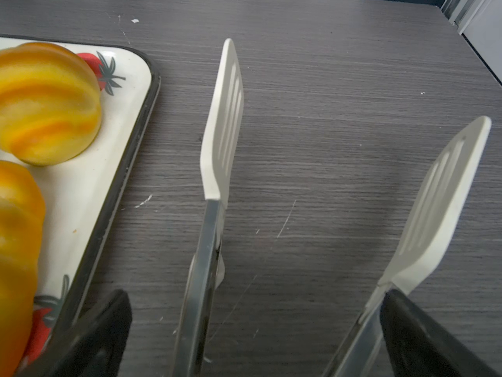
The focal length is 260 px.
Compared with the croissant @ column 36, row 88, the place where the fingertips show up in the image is lower.
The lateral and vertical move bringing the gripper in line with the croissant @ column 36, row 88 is 13.0 centimeters left and 4.9 centimeters up.
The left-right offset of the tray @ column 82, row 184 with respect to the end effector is 10.9 centimeters left.
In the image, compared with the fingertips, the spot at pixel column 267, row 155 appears higher.
